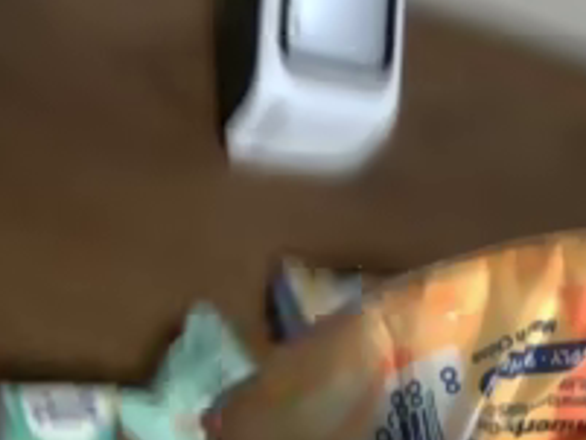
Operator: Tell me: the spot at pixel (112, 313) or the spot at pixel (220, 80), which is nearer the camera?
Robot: The spot at pixel (112, 313).
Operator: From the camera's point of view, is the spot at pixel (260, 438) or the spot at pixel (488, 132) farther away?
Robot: The spot at pixel (488, 132).
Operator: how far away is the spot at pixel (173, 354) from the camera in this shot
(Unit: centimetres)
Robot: Approx. 46.3 centimeters.
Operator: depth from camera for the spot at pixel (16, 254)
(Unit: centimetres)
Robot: Approx. 44.8 centimeters.
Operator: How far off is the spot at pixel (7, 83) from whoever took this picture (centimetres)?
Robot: Approx. 47.5 centimeters.
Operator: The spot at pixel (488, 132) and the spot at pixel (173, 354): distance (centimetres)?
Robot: Approx. 28.6 centimeters.
